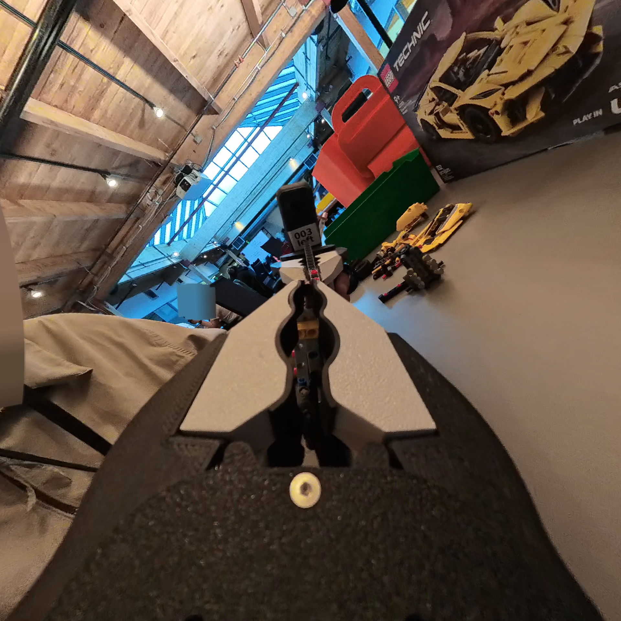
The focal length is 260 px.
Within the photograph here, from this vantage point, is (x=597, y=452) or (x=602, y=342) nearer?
(x=597, y=452)

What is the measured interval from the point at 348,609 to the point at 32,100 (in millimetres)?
4073

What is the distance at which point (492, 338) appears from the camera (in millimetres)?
210

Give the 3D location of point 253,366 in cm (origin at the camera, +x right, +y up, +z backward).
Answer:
(-1.8, -1.8, -8.2)

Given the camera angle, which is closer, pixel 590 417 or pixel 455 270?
pixel 590 417

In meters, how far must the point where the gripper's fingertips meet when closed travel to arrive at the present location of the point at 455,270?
0.245

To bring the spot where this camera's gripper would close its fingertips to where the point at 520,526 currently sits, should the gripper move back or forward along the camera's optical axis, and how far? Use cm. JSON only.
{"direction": "back", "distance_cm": 10.4}

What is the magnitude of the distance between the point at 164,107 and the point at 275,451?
517.7cm

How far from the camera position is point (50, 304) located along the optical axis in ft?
15.667

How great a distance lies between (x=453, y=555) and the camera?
0.042 meters

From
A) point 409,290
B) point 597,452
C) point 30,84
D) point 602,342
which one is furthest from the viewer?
point 30,84

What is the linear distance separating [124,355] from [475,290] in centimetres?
50.0

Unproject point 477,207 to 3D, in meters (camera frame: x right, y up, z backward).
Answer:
(0.251, 0.155, -0.392)

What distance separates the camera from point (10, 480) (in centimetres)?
26.2

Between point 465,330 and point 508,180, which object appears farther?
point 508,180

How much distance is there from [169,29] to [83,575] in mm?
4695

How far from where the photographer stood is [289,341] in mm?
104

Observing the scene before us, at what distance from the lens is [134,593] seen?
38 mm

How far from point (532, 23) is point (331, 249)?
31.3 cm

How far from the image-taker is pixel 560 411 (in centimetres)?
14.5

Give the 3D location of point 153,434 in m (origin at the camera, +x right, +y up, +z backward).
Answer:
(-0.038, -0.030, -0.063)

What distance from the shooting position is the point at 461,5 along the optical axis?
0.315 metres

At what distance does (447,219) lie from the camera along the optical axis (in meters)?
0.399

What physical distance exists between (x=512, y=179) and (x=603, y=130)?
92 mm

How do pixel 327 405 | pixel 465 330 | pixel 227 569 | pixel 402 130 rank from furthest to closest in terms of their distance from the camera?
pixel 402 130 → pixel 465 330 → pixel 327 405 → pixel 227 569

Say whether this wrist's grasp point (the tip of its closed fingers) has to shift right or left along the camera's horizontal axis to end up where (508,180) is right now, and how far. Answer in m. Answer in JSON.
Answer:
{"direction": "right", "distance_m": 0.289}

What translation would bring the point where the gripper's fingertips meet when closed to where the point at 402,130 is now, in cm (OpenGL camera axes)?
(26.2, 49.9, -59.1)
